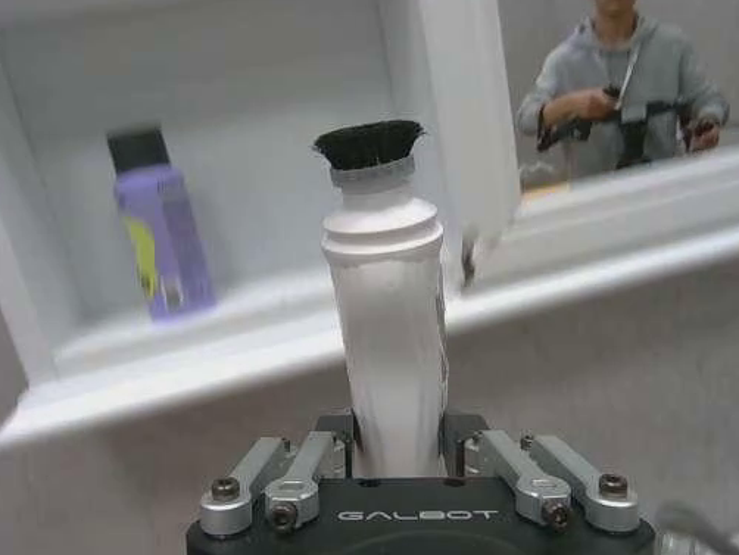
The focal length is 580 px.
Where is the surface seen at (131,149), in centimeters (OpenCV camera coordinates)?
(-14.6, -7.8, 35.5)

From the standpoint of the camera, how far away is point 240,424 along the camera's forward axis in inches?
18.89

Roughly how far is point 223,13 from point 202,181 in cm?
12.0

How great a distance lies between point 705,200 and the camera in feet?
1.314

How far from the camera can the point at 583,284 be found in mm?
390

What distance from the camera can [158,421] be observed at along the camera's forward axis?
1.527 ft

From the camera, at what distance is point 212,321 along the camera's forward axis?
36.5 centimetres

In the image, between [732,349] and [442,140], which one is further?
[732,349]

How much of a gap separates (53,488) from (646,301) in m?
0.546

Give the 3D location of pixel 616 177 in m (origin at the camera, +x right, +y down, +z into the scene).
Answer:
(0.167, -0.068, 0.393)

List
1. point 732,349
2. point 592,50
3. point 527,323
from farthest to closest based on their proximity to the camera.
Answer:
point 732,349
point 527,323
point 592,50

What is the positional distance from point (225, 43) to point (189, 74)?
0.035 meters

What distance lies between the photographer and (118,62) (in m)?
0.408

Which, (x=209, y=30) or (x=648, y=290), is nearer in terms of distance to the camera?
(x=209, y=30)

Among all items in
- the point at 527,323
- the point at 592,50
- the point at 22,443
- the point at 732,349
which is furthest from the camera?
the point at 732,349

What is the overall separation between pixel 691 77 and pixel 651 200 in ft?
0.347

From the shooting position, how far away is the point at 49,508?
0.463 meters

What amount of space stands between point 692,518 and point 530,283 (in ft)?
0.976

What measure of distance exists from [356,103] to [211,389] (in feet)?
0.801

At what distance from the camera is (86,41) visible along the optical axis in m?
0.401

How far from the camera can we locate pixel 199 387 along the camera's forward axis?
1.124 ft

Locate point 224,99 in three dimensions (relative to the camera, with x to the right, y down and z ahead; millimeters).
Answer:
(-107, -131, 429)

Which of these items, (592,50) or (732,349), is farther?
(732,349)
